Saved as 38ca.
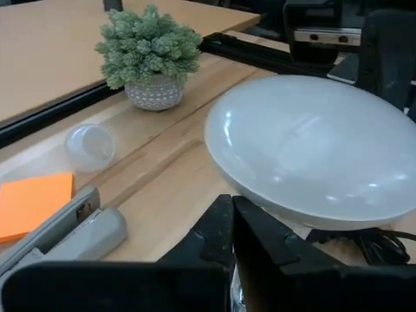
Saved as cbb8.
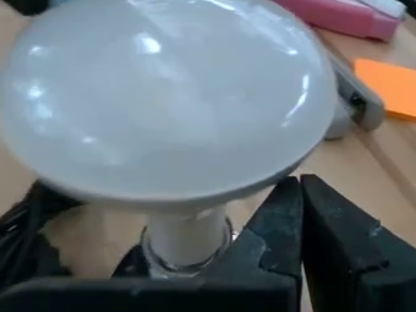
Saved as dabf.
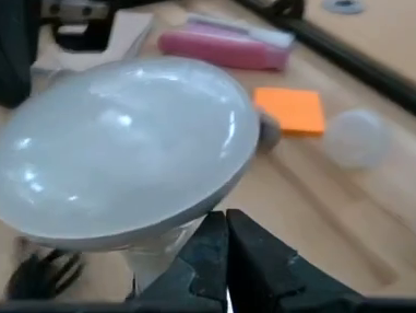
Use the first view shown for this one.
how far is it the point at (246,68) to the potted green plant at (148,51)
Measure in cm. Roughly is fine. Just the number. 28
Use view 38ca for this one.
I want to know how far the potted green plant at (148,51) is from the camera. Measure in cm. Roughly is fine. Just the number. 36
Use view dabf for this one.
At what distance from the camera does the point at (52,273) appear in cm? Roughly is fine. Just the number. 26
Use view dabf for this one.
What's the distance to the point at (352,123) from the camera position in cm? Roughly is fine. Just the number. 34
